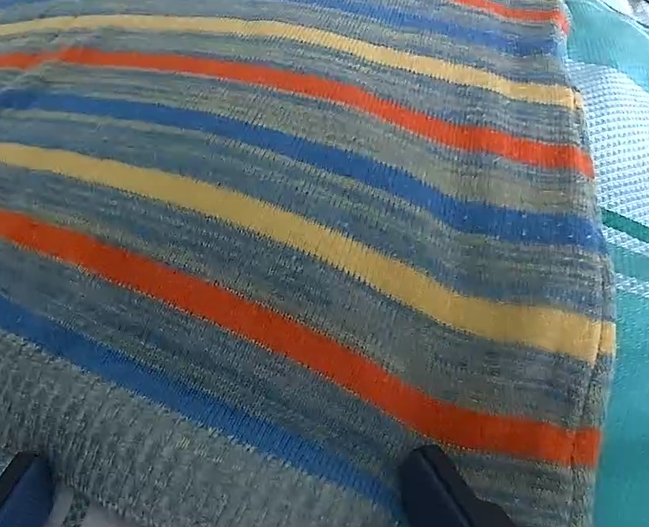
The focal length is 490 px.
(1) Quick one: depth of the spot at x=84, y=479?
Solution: 9.1 centimeters
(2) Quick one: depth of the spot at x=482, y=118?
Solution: 14.1 centimeters
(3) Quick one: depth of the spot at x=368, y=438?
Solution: 10.0 centimeters
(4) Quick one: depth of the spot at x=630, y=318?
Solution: 10.8 centimeters
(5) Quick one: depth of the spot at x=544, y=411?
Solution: 10.2 centimeters
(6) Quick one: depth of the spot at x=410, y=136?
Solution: 13.8 centimeters
